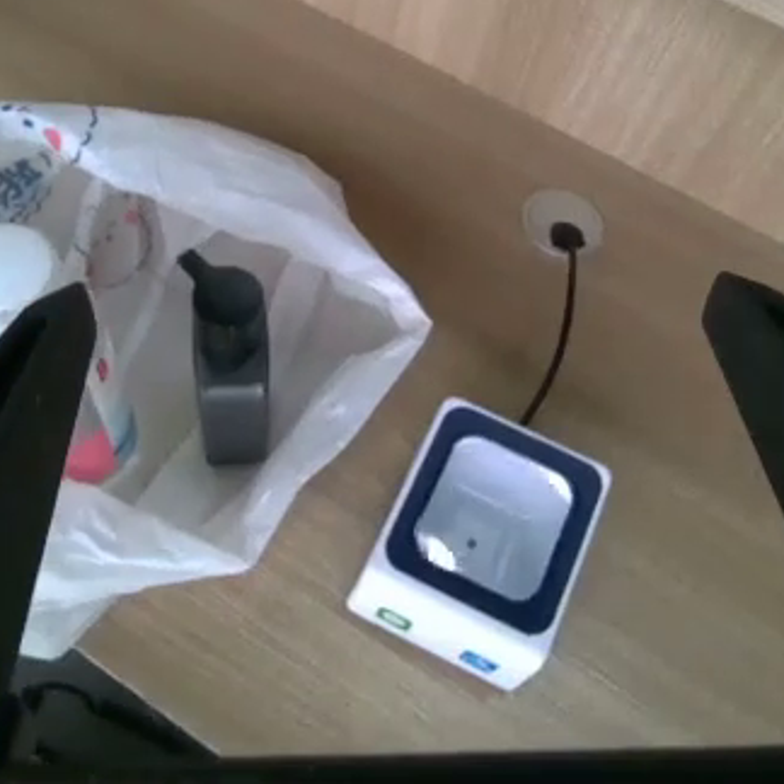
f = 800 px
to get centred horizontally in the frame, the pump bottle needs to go right.
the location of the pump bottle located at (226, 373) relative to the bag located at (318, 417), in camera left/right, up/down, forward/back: 41mm left, 23mm up and 38mm back
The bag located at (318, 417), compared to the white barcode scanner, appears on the left side in the image.
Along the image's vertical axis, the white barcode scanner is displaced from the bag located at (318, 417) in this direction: down.
